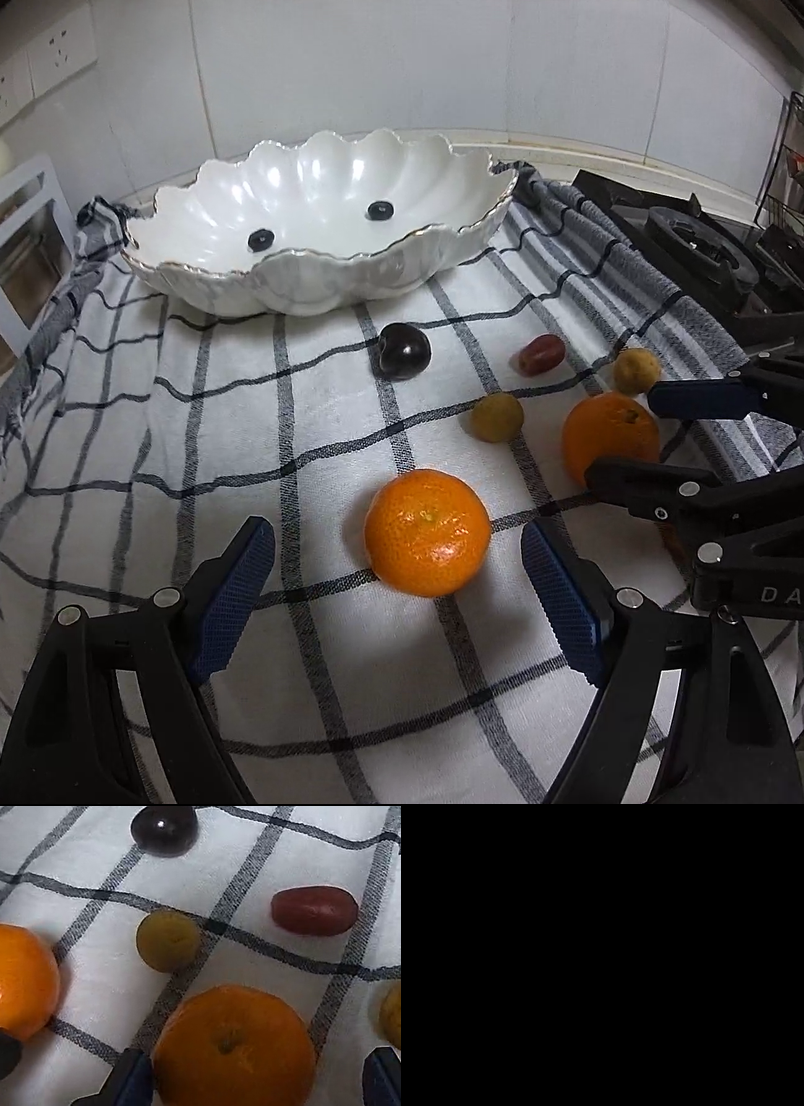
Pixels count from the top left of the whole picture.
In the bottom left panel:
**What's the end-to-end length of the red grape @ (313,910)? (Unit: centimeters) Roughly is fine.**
3 centimeters

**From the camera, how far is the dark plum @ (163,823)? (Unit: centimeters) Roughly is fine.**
18 centimeters

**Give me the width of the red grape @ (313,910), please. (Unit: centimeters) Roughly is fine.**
2 centimeters

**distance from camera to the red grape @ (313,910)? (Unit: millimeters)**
160 millimeters

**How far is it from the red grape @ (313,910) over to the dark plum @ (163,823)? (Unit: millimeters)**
73 millimeters

